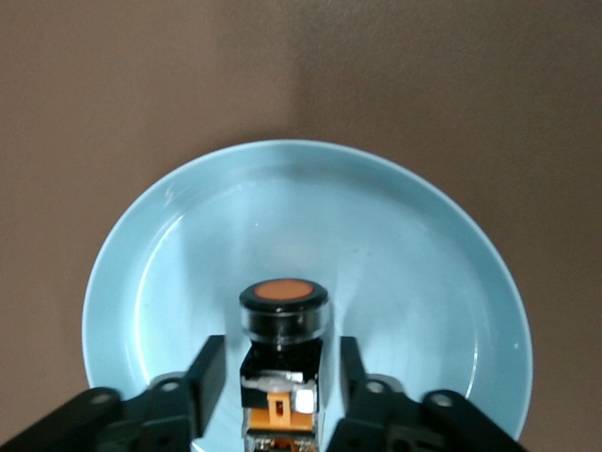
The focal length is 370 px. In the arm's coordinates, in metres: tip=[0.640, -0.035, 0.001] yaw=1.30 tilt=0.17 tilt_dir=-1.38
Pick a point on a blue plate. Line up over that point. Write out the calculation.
Blue plate: pixel (333, 216)
Going straight down, the gripper lands at: (281, 368)
Offset right in the picture ~ 0.024 m
Offset up in the picture ~ 0.069 m
Picture right, in the arm's axes = (cos(yaw), sin(yaw)) = (cos(1.30), sin(1.30)) = (0.267, 0.964)
Picture up, in the arm's axes = (-sin(yaw), cos(yaw)) = (-0.964, 0.267)
Move = offset right * picture right + offset up * picture up = 0.024 * (0.267, 0.964) + 0.069 * (-0.964, 0.267) = (-0.060, 0.042) m
Goal = tip + move = (0.640, -0.035) + (-0.060, 0.042) = (0.580, 0.007) m
Distance to move = sqrt((-0.060)**2 + 0.042**2) = 0.073 m
Lined up to begin with (within 0.02 m)? 0.073 >= 0.02, so no
